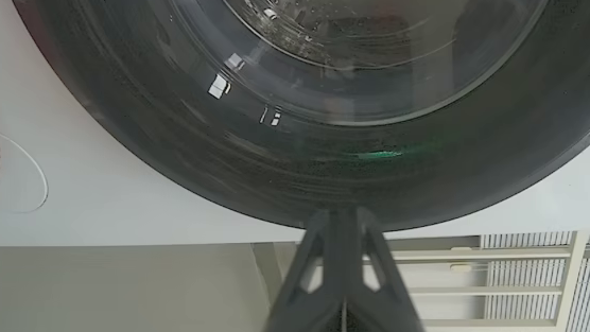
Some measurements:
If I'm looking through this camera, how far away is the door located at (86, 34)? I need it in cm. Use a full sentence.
The camera sees the door located at (86, 34) at a depth of 39.2cm.
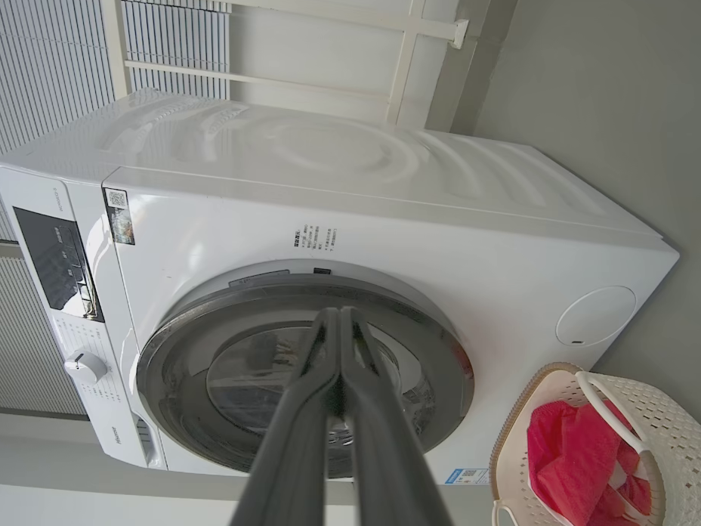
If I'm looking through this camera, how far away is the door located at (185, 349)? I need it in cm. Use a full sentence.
The camera sees the door located at (185, 349) at a depth of 47.6cm.
